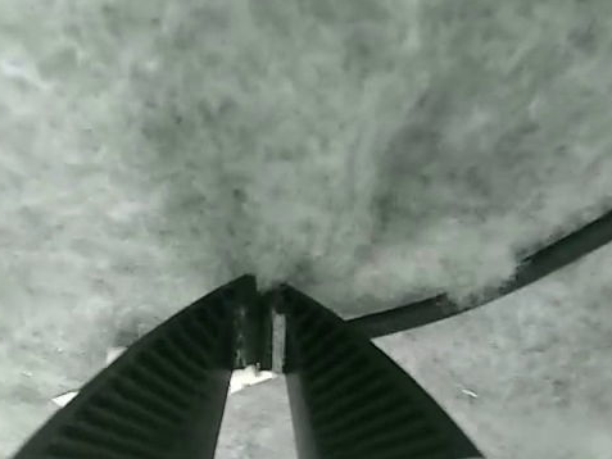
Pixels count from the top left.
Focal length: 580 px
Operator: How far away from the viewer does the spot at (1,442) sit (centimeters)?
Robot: 16.1 centimeters
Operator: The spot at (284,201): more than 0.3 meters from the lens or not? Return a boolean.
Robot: false
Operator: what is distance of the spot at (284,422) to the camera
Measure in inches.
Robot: 6.2 inches
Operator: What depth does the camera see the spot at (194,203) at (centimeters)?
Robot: 11.6 centimeters
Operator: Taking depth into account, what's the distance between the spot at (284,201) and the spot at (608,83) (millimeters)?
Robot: 62 millimeters
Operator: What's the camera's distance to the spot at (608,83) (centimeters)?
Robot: 10.3 centimeters
